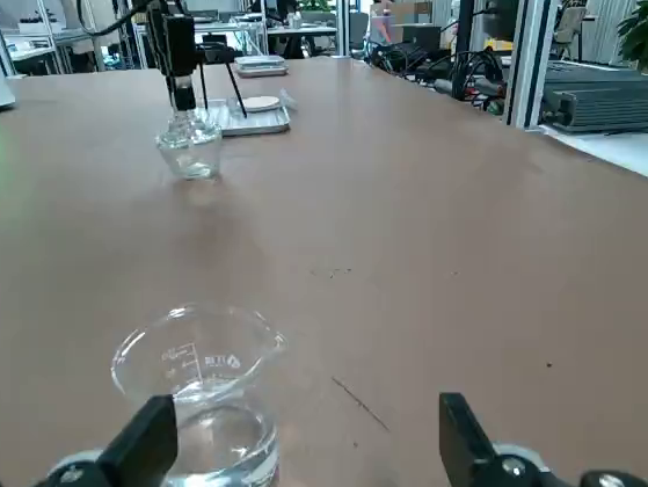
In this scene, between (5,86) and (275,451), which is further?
(5,86)

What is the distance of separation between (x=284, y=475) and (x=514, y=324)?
17.3 cm

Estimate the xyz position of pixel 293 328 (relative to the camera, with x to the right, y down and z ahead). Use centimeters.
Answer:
(-1.9, 5.5, 29.2)

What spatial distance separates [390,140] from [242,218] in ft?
1.038

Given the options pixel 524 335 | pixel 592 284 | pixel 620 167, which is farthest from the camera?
pixel 620 167

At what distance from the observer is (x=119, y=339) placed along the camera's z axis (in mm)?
290

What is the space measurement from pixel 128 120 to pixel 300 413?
31.70 inches

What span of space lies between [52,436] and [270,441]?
11.0 cm

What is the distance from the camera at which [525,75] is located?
65.4 centimetres

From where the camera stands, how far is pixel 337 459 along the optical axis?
207mm

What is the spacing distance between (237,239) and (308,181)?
6.09 inches

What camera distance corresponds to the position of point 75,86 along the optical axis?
129.0cm

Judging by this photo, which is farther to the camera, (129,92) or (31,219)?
(129,92)

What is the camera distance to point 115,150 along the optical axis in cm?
68.1

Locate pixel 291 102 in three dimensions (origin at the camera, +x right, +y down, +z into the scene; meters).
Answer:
(-0.067, -0.295, 0.939)

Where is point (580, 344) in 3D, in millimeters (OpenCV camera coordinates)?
(156, 62, 267)

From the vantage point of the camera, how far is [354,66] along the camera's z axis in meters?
1.459

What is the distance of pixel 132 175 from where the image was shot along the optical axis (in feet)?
1.883

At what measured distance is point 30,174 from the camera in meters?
0.592

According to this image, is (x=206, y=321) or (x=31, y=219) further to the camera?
(x=31, y=219)

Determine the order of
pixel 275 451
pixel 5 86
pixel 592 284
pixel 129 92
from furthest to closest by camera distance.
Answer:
pixel 129 92 → pixel 5 86 → pixel 592 284 → pixel 275 451

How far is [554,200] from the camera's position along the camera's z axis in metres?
0.459

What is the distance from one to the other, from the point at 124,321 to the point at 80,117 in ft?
2.461
